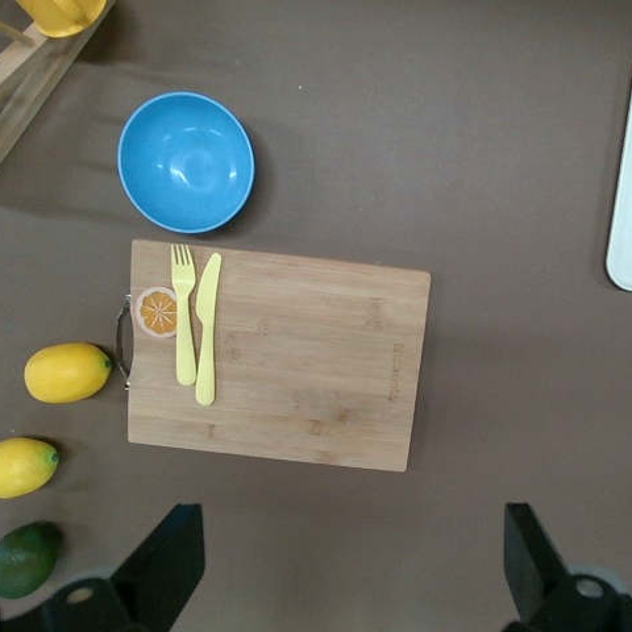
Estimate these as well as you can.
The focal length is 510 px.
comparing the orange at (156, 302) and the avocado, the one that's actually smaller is the orange.
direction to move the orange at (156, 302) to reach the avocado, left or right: left
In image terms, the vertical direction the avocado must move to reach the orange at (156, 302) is up.
